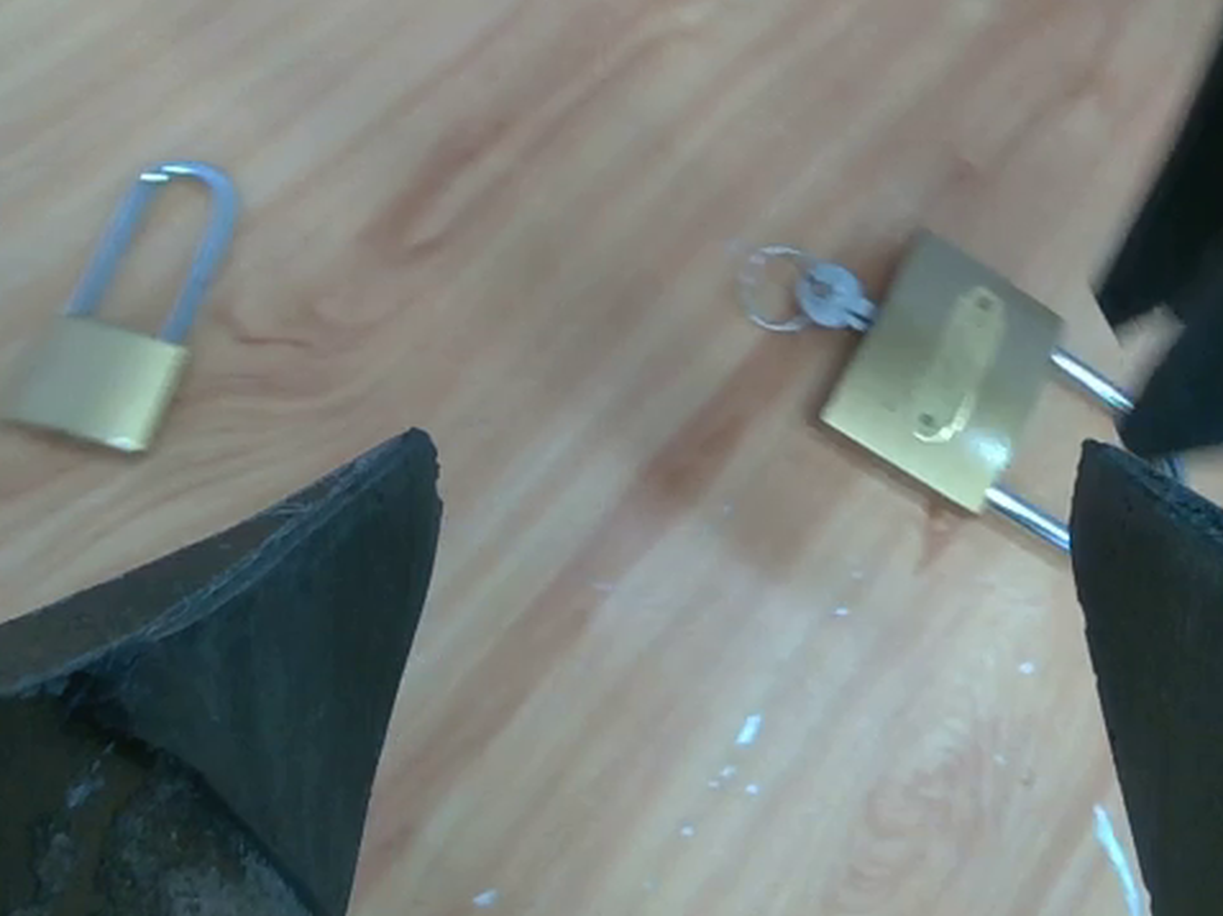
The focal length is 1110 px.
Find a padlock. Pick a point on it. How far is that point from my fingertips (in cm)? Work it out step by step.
Where the fingertips would meet: pixel (754, 465), depth ≈ 14.9 cm
Padlock: pixel (101, 377), depth ≈ 24.2 cm
Ahead = object depth - fingertip depth = 24.2 - 14.9 = 9.3 cm
Right of the fingertips ≈ -14.5 cm
Down from the fingertips ≈ -0.8 cm
Straight-line distance = √(ahead² + right² + down²) = √(9.3² + (-14.5)² + (-0.8)²) = 17.2 cm
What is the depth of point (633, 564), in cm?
27.6
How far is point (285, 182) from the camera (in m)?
0.28
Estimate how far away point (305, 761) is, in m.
0.11
